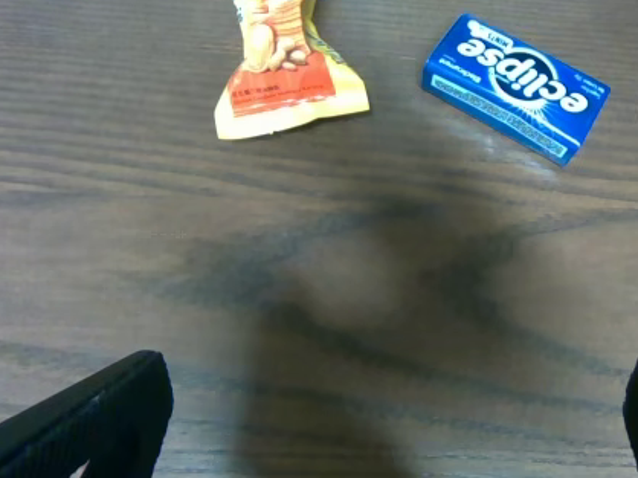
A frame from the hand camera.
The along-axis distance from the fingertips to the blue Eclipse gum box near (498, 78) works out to 14.7 cm.
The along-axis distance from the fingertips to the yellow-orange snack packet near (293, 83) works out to 14.1 cm.
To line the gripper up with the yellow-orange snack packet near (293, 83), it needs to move 4.2 cm to the left.
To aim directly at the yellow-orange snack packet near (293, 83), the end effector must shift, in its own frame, up.
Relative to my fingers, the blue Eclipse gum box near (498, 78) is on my right.
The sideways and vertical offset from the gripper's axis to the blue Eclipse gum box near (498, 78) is 4.5 cm to the right and 2.6 cm up.
